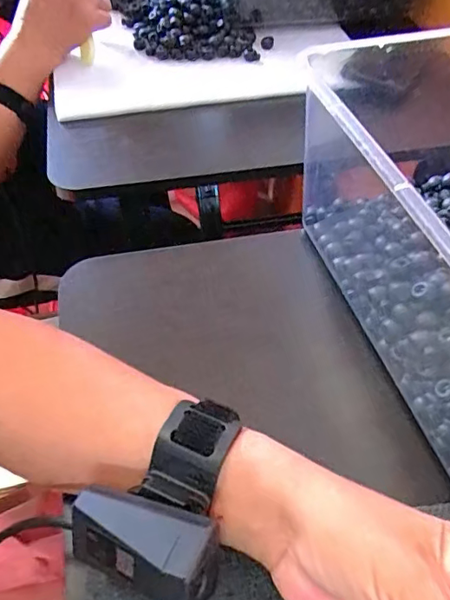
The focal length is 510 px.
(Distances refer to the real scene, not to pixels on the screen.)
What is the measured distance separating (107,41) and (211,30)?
130mm

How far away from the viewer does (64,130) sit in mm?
530

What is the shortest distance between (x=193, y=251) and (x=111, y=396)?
175mm

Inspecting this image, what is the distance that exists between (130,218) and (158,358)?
31.2 centimetres

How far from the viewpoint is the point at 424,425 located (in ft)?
1.084

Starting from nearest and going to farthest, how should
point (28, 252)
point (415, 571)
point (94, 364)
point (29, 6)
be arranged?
point (415, 571) → point (94, 364) → point (29, 6) → point (28, 252)

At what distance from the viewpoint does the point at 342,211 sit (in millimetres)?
433

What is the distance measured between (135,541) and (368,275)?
227mm

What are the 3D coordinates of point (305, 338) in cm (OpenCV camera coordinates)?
(5.8, 2.8, 37.8)

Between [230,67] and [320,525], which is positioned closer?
[320,525]

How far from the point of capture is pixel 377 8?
659mm

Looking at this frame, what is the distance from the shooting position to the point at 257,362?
0.372 meters

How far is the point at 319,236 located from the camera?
0.419m

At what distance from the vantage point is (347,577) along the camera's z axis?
21.8 cm

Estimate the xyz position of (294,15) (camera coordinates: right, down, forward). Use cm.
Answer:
(9.0, -36.9, 64.4)

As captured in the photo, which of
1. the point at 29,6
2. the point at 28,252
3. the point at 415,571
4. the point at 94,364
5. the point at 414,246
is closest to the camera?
the point at 415,571

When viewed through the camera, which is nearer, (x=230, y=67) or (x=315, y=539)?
(x=315, y=539)

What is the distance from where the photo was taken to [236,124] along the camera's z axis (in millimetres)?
561

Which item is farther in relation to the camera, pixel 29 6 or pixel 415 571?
pixel 29 6

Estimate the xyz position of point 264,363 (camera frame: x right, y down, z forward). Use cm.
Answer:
(2.8, 4.5, 37.2)

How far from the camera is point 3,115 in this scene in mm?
552

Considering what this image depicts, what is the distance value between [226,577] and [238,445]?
2.83 inches

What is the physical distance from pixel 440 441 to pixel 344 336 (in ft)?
0.303
